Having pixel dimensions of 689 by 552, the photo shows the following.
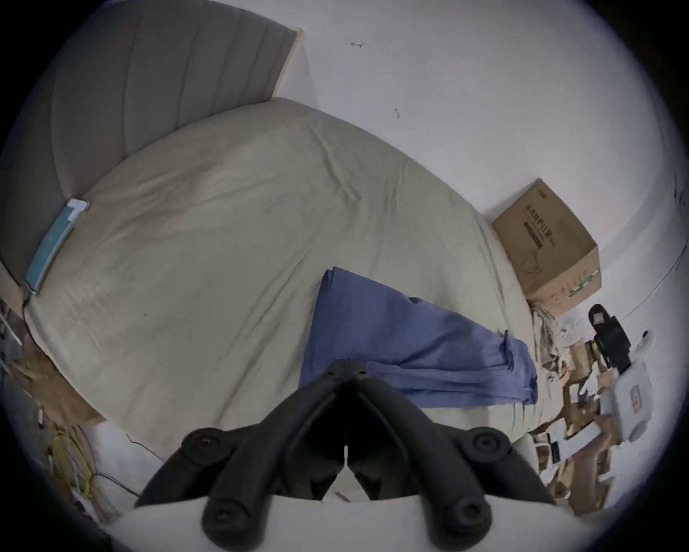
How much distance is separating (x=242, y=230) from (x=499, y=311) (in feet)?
2.17

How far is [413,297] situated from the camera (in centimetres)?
30.3

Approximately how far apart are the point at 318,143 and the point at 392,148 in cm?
50.5

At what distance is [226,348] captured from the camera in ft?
0.55

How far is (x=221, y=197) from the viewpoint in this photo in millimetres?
256

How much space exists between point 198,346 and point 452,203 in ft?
3.20

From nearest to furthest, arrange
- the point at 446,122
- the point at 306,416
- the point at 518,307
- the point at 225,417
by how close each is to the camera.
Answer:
the point at 306,416 → the point at 225,417 → the point at 518,307 → the point at 446,122

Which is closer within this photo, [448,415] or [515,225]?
[448,415]

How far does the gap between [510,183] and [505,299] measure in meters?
0.85

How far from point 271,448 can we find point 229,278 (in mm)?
201

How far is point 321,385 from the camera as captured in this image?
3.24 inches

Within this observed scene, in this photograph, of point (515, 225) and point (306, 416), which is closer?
point (306, 416)

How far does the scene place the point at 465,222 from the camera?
73.3 cm

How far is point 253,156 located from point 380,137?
2.568ft

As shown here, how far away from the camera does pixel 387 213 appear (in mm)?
433

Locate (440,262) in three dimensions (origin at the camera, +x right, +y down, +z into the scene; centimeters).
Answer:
(21.9, -3.2, 43.4)

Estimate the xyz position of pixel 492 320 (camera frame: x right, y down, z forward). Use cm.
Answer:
(38.7, 11.3, 43.5)

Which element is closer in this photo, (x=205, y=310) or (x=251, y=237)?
(x=205, y=310)

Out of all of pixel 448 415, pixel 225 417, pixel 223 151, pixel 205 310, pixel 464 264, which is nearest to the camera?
pixel 225 417

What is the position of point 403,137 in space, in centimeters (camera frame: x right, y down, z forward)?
(29.3, -69.7, 84.3)

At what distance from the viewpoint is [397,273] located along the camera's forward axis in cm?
33.8

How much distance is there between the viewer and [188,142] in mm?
286

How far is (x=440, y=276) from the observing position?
15.90 inches
